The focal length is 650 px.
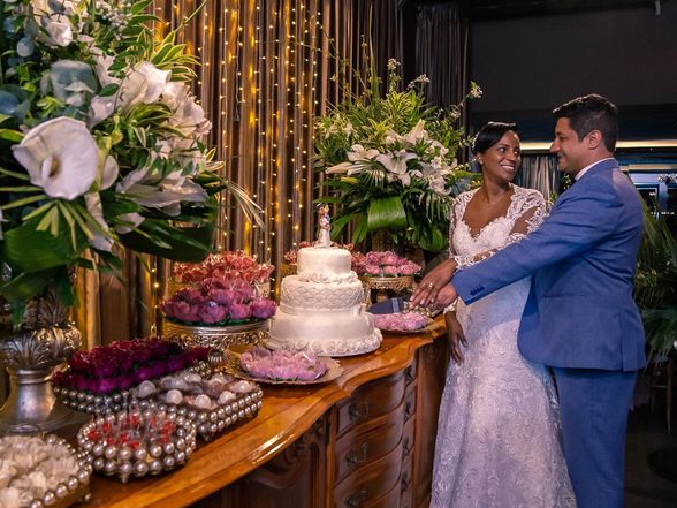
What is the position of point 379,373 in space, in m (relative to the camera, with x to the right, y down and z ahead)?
(0.14, 0.40, 2.21)

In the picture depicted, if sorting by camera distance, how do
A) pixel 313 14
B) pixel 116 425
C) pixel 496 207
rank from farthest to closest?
pixel 313 14 > pixel 496 207 > pixel 116 425

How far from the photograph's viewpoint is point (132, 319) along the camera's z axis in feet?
8.47

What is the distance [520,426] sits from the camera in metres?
2.85

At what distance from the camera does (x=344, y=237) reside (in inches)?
179

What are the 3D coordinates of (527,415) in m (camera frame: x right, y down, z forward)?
(0.83, 0.70, 2.86)

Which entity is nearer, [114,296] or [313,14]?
[114,296]

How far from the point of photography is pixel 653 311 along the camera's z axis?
410 centimetres

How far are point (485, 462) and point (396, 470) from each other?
1.76 feet

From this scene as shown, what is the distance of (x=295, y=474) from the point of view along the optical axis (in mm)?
1719

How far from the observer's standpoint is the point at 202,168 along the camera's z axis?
1.42 meters

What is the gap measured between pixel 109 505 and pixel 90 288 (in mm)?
1310

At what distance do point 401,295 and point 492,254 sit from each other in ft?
2.65

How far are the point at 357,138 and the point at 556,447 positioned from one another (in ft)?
5.87

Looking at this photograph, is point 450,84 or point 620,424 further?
point 450,84

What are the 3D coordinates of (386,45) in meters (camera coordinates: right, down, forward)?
(0.39, -1.70, 5.34)

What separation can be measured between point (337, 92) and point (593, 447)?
2736mm

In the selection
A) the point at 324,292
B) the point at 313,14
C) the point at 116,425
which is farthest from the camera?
the point at 313,14

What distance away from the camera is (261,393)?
1.67 m

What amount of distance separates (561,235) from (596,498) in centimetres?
111

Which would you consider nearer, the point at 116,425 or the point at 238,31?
the point at 116,425

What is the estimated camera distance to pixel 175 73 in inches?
59.5

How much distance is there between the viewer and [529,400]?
9.39ft
